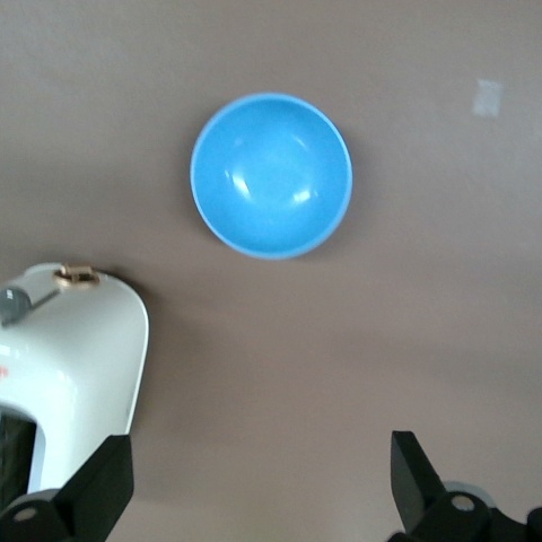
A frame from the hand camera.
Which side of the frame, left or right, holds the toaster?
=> left
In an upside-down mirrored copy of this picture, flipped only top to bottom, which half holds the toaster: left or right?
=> left
